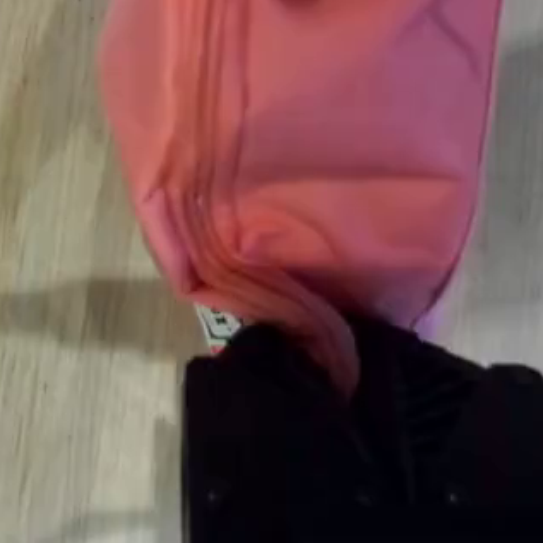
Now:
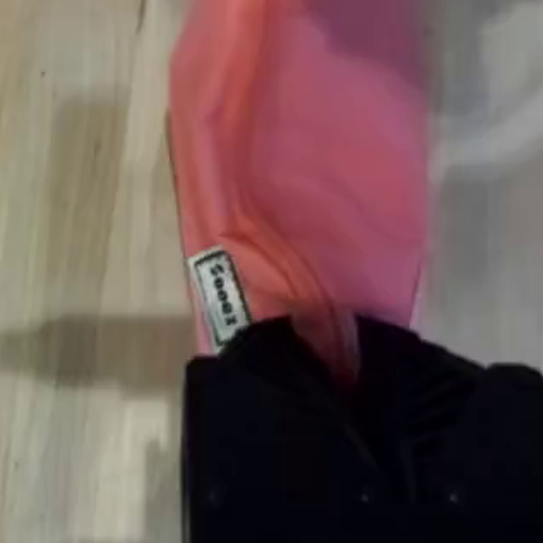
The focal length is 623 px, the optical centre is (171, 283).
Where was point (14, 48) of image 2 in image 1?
out of view
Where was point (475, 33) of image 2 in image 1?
out of view
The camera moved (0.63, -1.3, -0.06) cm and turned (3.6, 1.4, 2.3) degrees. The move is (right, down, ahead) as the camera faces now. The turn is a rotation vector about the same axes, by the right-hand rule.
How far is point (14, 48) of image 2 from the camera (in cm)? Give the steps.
Same point in image 1: out of view, so can't triangulate
Depth ~ 28.5 cm
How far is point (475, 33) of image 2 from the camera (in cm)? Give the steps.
Same point in image 1: out of view, so can't triangulate
Depth ~ 27.8 cm
